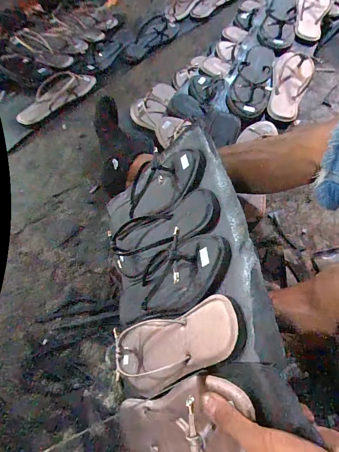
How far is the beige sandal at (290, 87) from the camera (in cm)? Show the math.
Edge pixels: (299, 52), (276, 121)
Physical size ≈ 17.6 cm
Size in pixels = √((299 − 276)² + (121 − 52)²) = 73 px
Focal length ≈ 280 px
Distance = focal length × physical size ÷ size in pixels = 280 × 17.6 ÷ 73 = 67.5 cm
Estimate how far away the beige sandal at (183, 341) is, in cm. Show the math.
Edge pixels: (116, 371), (238, 326)
Physical size ≈ 16.4 cm
Size in pixels = √((238 − 116)² + (371 − 326)²) = 130 px
Distance = focal length × physical size ÷ size in pixels = 280 × 16.4 ÷ 130 = 35.3 cm
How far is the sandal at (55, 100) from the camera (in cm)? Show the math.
Edge pixels: (16, 120), (93, 76)
Physical size ≈ 25.0 cm
Size in pixels = √((93 − 16)² + (120 − 76)²) = 89 px
Distance = focal length × physical size ÷ size in pixels = 280 × 25.0 ÷ 89 = 78.7 cm
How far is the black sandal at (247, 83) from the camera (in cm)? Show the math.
Edge pixels: (267, 47), (240, 118)
Physical size ≈ 18.4 cm
Size in pixels = √((267 − 240)² + (118 − 47)²) = 76 px
Distance = focal length × physical size ÷ size in pixels = 280 × 18.4 ÷ 76 = 67.8 cm
